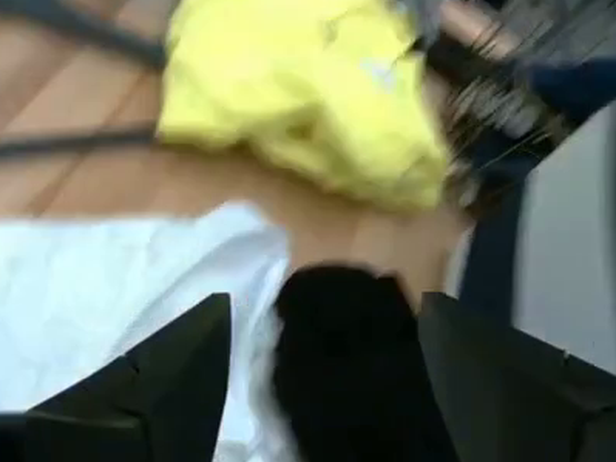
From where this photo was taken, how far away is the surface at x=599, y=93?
42.2 cm
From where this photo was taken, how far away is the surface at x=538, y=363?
7.4 cm
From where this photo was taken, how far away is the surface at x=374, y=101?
35.1 cm
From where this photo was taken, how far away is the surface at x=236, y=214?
27.1 cm
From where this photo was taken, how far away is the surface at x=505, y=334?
8.4 cm
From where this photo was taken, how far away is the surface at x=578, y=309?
23.8 cm
